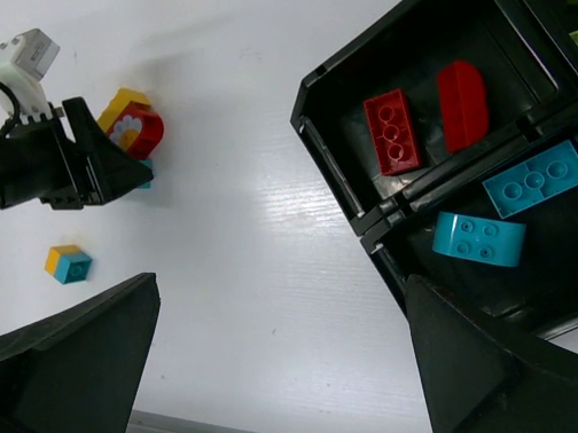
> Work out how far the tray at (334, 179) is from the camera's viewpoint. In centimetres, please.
37.6
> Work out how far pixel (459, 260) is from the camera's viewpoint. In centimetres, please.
36.4
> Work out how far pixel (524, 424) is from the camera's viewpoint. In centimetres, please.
6.9
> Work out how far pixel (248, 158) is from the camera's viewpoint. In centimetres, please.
45.2
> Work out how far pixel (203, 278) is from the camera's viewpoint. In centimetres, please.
48.2
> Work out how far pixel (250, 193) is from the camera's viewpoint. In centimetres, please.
45.2
